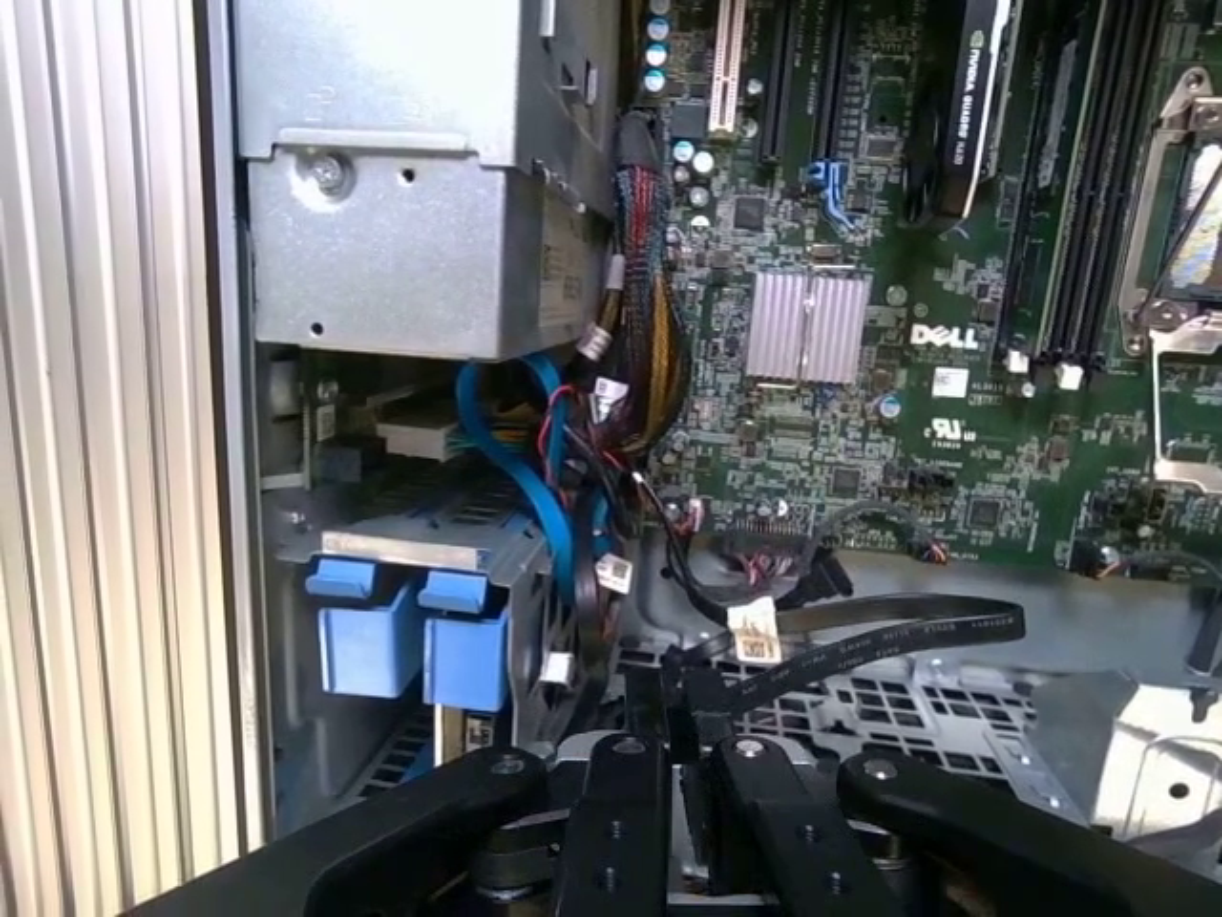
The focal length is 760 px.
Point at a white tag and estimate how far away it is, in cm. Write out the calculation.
Pixel: (753, 621)
Opposite edges: (749, 604), (758, 661)
Apparent size = √((758 - 749)² + (661 - 604)²) = 58 px
Physical size ≈ 1.6 cm
Depth = focal length × physical size / apparent size = 760 × 1.6 / 58 = 21.0 cm
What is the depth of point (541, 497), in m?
0.24
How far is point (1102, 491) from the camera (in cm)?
30.5
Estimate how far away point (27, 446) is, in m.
0.39
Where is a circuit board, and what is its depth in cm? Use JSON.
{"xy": [1012, 472], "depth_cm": 30.7}
